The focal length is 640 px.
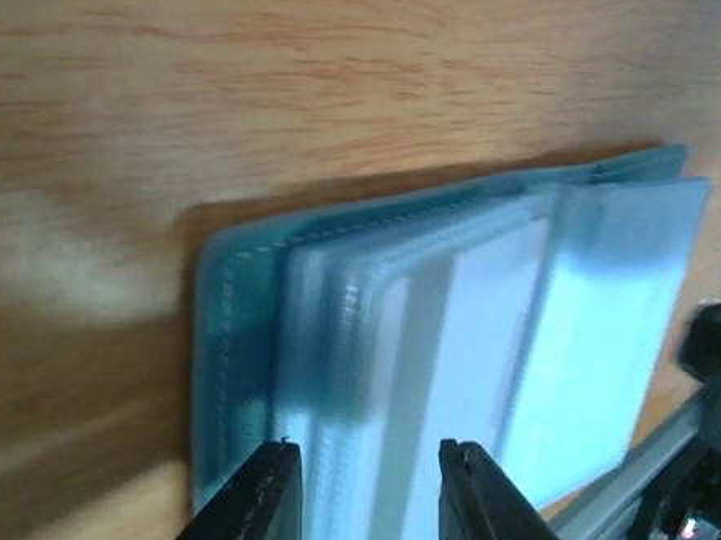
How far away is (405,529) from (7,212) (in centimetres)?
10.2

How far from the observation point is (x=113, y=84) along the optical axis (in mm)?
69

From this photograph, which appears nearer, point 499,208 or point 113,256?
point 113,256

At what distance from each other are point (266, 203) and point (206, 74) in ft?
0.069

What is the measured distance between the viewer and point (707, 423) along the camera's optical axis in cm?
11.5

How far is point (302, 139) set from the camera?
0.091 metres

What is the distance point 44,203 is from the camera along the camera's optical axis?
70 mm

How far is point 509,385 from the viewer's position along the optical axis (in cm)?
14.4

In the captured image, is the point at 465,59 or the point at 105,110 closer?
the point at 105,110

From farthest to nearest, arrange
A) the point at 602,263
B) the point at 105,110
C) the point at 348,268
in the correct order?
the point at 602,263 → the point at 348,268 → the point at 105,110

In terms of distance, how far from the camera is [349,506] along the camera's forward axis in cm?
11.3

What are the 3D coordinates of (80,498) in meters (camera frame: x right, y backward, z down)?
(-0.039, -0.090, 0.032)

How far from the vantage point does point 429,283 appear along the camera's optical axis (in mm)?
106

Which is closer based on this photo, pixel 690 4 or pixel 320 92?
pixel 320 92

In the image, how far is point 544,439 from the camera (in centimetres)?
15.9

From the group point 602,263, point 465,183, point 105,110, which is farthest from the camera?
point 602,263

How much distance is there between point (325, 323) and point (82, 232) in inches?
1.49

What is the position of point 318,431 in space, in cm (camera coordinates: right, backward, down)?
(-0.7, -10.3, 2.6)

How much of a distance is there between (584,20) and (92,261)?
0.106 meters

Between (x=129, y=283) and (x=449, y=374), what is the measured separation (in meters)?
0.064

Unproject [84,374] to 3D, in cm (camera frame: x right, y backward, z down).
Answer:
(-3.5, -8.2, 1.3)

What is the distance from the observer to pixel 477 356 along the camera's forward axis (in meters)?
0.127

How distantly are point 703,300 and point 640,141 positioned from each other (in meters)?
0.151
